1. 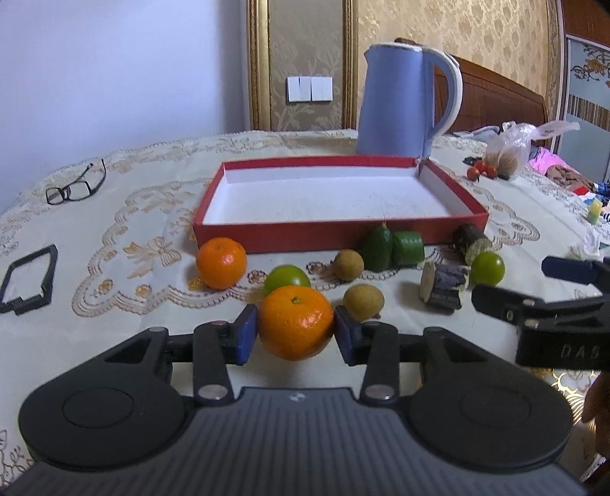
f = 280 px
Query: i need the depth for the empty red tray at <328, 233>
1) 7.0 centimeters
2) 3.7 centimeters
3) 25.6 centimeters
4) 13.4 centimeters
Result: 3
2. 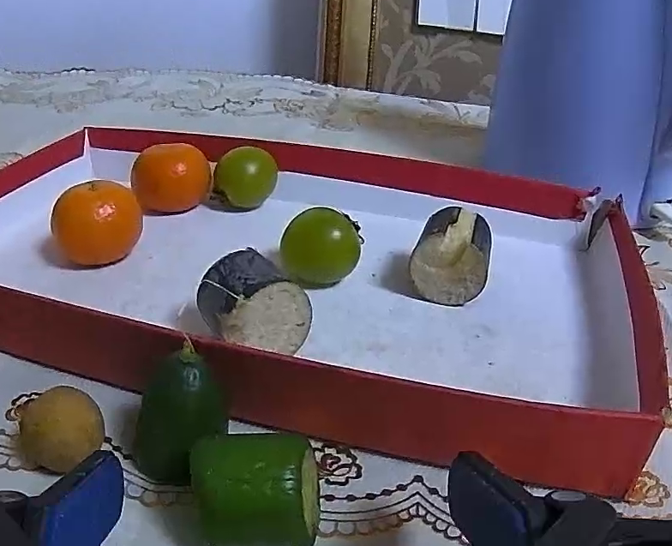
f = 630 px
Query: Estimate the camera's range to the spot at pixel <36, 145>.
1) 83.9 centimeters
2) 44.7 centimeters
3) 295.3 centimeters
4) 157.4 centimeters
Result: 2
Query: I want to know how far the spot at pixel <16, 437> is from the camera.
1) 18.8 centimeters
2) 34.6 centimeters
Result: 1
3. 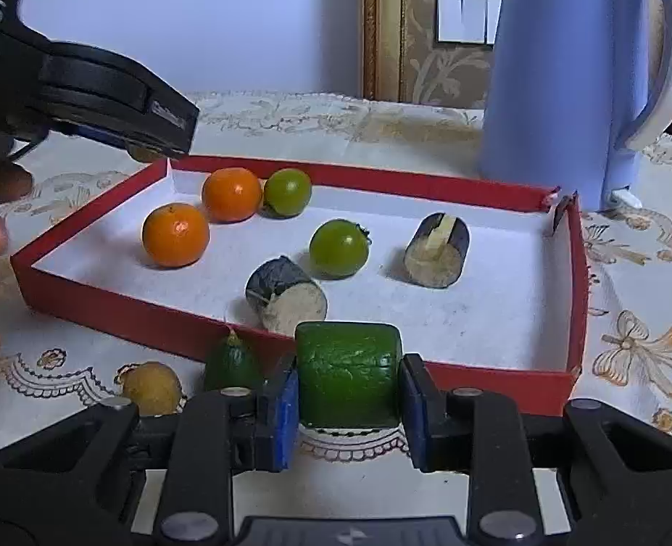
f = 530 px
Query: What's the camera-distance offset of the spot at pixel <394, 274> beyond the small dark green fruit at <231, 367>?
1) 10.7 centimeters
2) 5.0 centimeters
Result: 1
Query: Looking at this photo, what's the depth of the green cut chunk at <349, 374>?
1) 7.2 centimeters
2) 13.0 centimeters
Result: 2
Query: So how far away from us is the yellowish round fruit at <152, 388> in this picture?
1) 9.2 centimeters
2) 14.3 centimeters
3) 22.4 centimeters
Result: 3
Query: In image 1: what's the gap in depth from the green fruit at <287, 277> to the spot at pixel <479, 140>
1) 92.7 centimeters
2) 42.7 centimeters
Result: 1
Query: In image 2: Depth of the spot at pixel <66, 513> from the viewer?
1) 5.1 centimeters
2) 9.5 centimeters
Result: 2
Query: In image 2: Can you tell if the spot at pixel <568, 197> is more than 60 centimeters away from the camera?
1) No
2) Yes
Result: 1
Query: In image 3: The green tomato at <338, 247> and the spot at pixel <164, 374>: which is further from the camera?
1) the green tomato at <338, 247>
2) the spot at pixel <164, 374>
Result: 1
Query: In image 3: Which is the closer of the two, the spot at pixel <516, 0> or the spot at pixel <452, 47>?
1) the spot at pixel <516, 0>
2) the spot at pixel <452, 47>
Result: 1
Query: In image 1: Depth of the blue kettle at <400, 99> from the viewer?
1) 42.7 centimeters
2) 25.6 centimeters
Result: 1
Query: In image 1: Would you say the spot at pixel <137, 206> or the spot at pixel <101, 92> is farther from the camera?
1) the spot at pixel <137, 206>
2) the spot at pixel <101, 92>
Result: 2
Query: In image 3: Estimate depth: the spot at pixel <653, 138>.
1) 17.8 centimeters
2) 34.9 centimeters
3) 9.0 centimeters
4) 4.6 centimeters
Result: 2
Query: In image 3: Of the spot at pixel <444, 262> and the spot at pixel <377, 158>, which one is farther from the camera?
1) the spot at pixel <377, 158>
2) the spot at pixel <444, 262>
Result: 1
